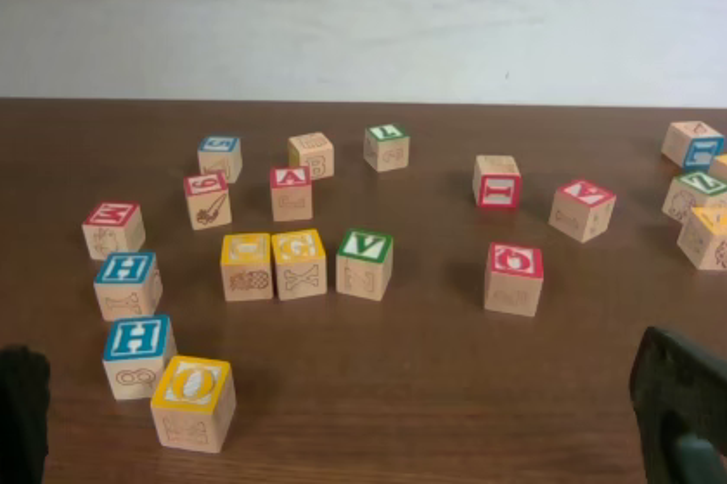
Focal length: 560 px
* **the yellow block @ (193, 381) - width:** 3.1 cm.
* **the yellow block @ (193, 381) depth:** 26.5 cm.
